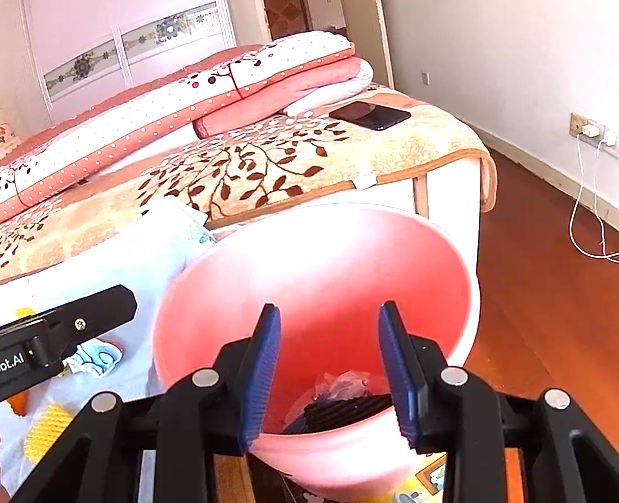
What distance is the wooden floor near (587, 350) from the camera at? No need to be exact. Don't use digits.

Fifty-nine centimetres

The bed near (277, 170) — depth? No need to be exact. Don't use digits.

Forty-nine centimetres

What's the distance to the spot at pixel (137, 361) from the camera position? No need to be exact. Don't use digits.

Twenty-four centimetres

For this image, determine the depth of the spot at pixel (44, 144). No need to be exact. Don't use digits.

Sixty-nine centimetres

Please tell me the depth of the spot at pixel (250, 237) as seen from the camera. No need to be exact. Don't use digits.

Thirty-one centimetres

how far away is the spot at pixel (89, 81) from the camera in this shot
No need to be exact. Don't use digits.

Two hundred seventeen centimetres

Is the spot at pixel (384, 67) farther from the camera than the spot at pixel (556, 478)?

Yes

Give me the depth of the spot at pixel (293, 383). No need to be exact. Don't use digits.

Thirty-eight centimetres

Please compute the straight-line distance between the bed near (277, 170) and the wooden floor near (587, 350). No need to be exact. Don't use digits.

Seventy-eight centimetres

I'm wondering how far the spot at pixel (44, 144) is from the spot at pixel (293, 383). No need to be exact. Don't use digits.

Eighty-six centimetres

